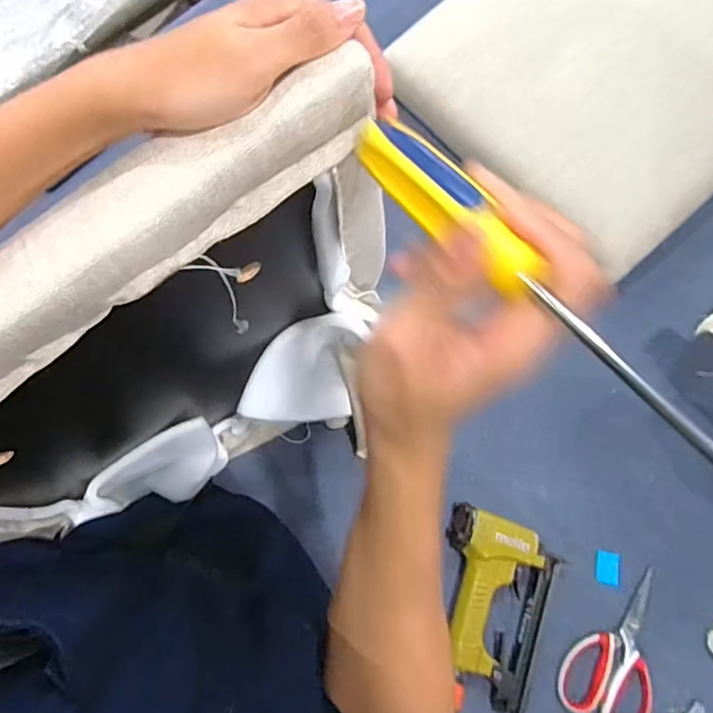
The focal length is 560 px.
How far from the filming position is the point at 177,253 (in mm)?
302

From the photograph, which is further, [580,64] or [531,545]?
[580,64]

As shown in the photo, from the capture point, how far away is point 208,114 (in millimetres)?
264

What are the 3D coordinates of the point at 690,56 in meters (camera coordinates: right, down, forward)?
(0.447, -0.417, 0.802)

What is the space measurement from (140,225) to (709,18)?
0.893 meters

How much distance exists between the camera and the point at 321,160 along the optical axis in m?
0.311

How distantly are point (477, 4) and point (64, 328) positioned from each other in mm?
740

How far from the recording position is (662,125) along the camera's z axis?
79.2cm

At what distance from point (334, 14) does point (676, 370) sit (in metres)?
0.715

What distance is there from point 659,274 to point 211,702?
0.811 metres

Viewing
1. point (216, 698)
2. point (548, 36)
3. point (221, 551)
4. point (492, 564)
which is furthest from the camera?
point (548, 36)

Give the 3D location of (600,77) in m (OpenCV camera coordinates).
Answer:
(0.329, -0.392, 0.796)

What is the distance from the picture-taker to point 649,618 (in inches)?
29.30

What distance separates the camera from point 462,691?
0.690m

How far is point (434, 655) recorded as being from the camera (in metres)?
0.362

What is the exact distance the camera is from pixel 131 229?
264 mm

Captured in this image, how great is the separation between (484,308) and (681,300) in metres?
0.699

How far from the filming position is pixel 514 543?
69.6 cm

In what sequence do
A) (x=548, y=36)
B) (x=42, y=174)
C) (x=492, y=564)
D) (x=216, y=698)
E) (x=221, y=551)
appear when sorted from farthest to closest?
(x=548, y=36)
(x=492, y=564)
(x=221, y=551)
(x=42, y=174)
(x=216, y=698)

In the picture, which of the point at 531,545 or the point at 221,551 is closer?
the point at 221,551

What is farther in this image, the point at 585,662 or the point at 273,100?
the point at 585,662

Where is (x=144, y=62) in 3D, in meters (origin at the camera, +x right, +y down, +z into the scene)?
(-0.101, -0.140, 0.243)

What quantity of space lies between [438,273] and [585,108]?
2.225ft
